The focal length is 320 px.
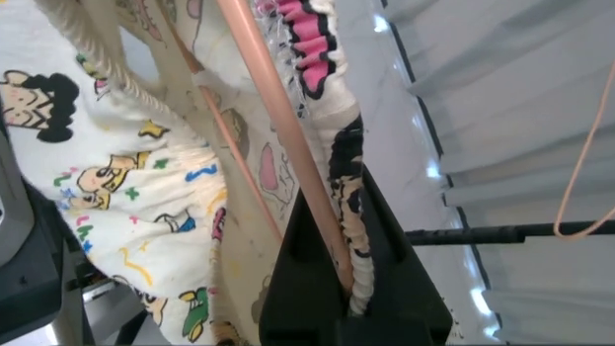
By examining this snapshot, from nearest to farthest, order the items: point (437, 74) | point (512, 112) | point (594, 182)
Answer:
1. point (594, 182)
2. point (512, 112)
3. point (437, 74)

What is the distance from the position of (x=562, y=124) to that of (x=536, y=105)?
4.14 inches

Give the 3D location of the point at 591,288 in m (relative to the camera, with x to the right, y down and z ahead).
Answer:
(1.003, 0.406, 1.115)

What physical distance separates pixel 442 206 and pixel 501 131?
422mm

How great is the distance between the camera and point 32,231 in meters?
0.278

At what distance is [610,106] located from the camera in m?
0.967

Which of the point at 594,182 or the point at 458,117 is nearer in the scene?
the point at 594,182

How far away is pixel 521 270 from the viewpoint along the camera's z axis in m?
1.335

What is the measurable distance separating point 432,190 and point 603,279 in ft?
2.161

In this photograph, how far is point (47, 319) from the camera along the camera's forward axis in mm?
262

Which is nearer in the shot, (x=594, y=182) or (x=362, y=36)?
(x=594, y=182)

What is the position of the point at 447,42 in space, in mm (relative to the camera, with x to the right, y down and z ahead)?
(603, -563, 1364)

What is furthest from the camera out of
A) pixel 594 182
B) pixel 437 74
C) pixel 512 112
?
pixel 437 74

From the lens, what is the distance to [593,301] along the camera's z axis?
1110 mm

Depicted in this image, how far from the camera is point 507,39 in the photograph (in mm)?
1153

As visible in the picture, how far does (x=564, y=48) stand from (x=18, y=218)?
1.389 meters

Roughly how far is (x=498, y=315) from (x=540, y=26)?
1.246 meters

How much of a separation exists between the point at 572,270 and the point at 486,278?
1.256 ft

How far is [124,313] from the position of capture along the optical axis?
0.680 metres

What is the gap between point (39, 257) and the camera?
10.83 inches

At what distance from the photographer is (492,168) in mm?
1306

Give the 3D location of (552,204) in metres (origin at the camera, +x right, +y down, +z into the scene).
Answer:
(0.890, 0.113, 1.150)

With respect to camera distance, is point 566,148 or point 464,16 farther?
point 464,16
